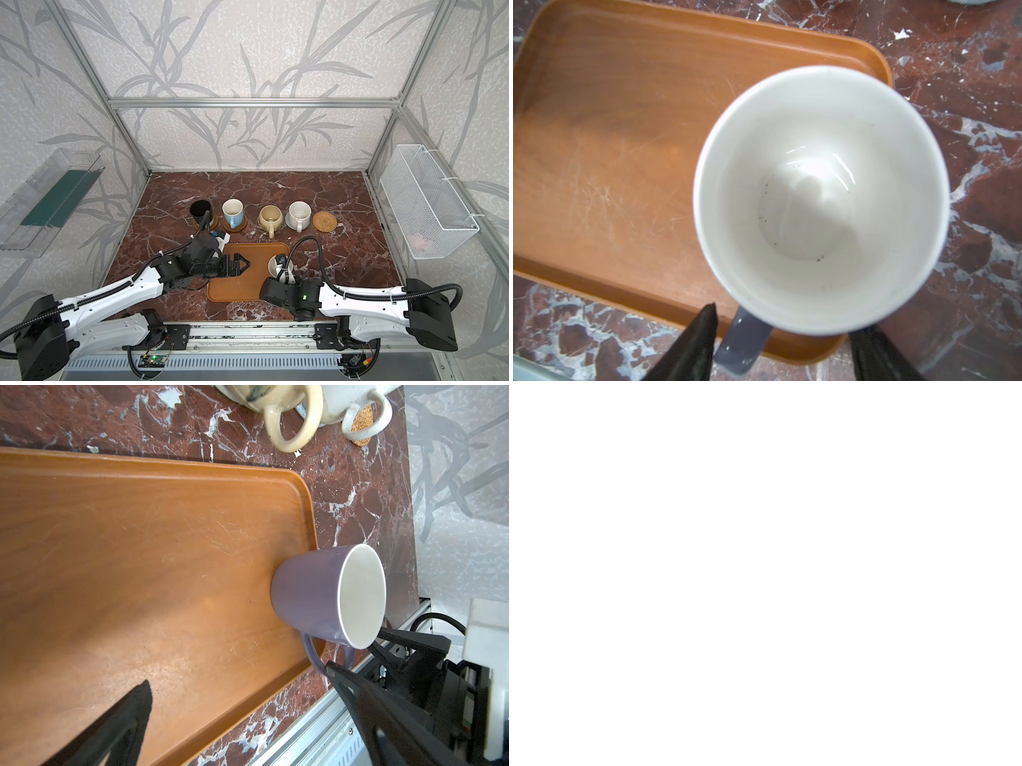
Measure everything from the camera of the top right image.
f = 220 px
Question: Estimate how much forward motion is left before the fingertips draw level with the orange-brown tray at 597,132. (in centimetres) A rough figure will do.
Answer: 12 cm

Question: Relative to the gripper, is the orange-brown tray at 597,132 on the left?
Answer: Yes

Question: Seen from my wrist camera, is the orange-brown tray at 597,132 above or below my line, and how far? (in centimetres) A rough figure will do.
Answer: Up: 5 cm

